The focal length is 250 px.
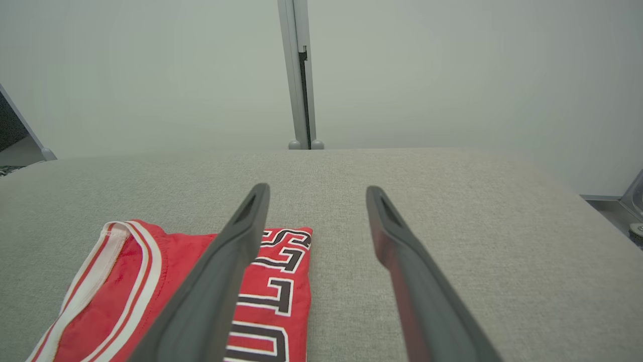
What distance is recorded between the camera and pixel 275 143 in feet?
2.497

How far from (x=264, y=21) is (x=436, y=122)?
50.6 cm

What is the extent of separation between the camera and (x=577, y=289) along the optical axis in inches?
8.14

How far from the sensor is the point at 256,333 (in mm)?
171

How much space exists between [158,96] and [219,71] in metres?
0.220

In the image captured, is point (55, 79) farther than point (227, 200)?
Yes

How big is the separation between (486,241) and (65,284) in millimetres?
437

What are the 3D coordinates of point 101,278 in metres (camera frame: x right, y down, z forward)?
(-0.197, 0.090, 0.213)

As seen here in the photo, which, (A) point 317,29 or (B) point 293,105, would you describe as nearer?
(A) point 317,29

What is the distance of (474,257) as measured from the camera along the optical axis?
0.239m

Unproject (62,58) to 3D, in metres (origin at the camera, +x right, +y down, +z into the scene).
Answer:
(-0.752, -0.349, 0.672)

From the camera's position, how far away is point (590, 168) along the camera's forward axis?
0.679m

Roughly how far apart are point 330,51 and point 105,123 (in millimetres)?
766

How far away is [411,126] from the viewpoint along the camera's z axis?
0.681 meters

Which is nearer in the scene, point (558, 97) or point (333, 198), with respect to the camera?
point (333, 198)

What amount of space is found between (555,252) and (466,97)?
1.610 feet

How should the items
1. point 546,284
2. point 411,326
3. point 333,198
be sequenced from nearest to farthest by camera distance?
1. point 411,326
2. point 546,284
3. point 333,198

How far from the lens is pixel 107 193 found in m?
0.367

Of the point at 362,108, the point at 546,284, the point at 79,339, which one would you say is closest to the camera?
the point at 79,339

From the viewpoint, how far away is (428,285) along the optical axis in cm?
6.6

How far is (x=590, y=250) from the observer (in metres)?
0.239

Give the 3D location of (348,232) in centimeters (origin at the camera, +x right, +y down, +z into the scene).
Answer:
(3.0, 5.9, 26.9)

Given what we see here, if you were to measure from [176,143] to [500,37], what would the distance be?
3.064 ft
